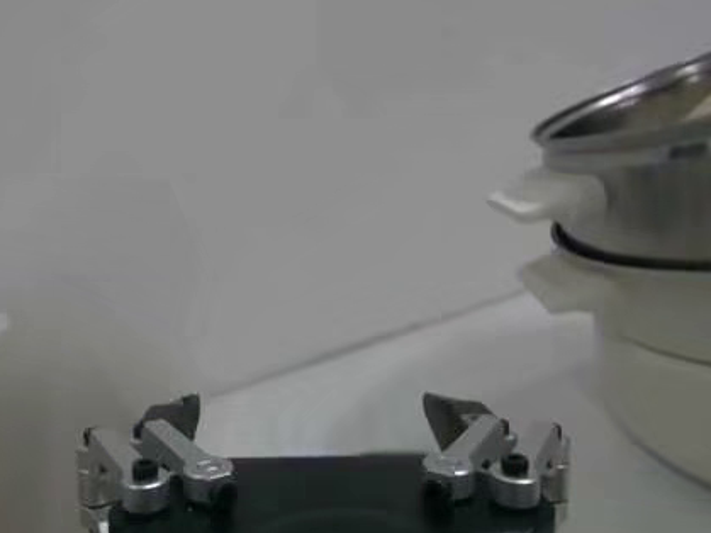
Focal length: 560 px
Lengthwise, the white handle at pixel [552, 196] comes in at around 0.069 m.
The estimated depth of the white handle at pixel [552, 196] from the camera is 0.309 m.
